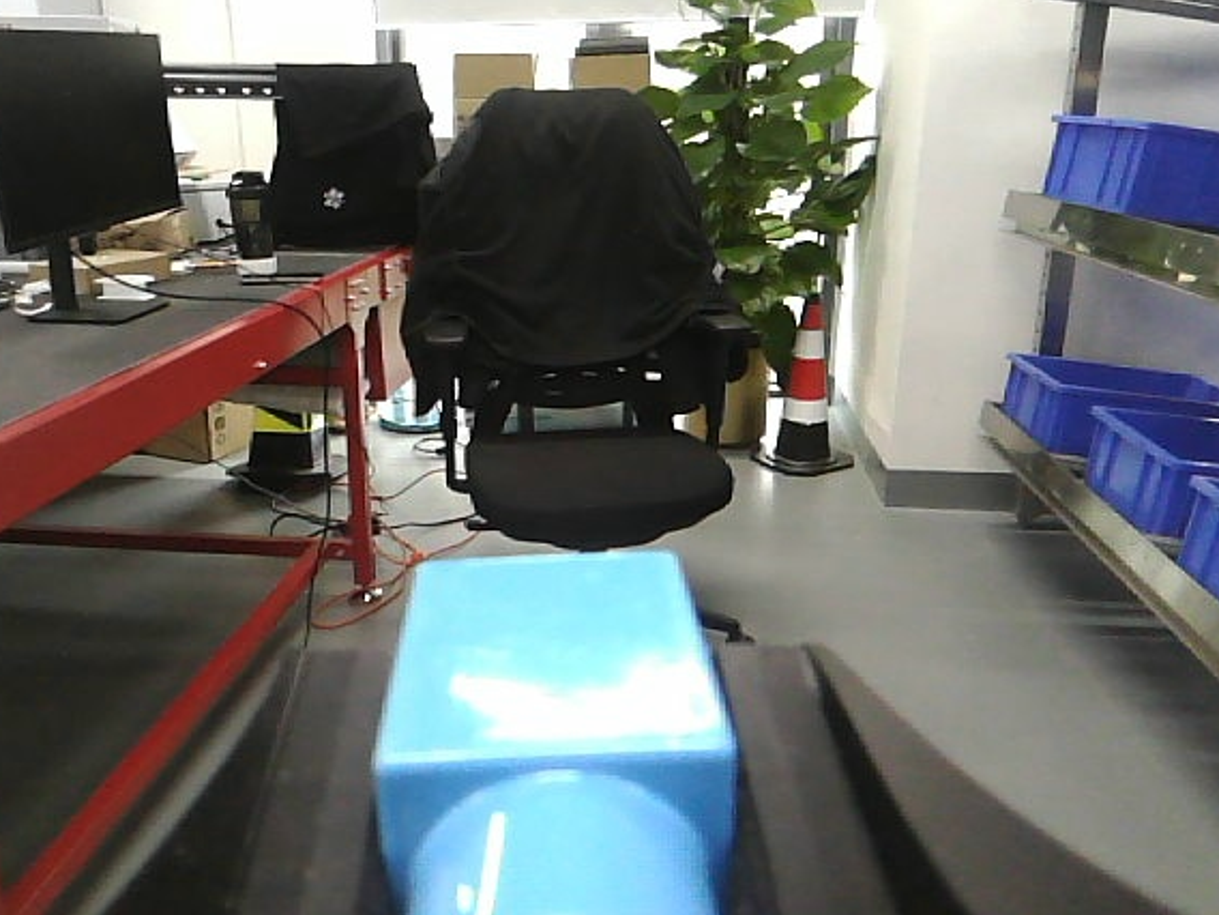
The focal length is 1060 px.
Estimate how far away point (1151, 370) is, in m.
2.442
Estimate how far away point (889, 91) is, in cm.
296.9
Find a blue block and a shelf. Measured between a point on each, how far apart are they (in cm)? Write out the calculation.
Blue block: at (552, 750), depth ≈ 8.6 cm
Shelf: at (1121, 250), depth ≈ 194.0 cm
Gap across the image ≈ 109.8 cm
Depth gap = 194.0 - 8.6 = 185.4 cm
Distance = sqrt(gap across the image^2 + depth gap^2) = sqrt(109.8^2 + 185.4^2) = 215.5 cm
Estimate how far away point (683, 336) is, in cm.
222.5
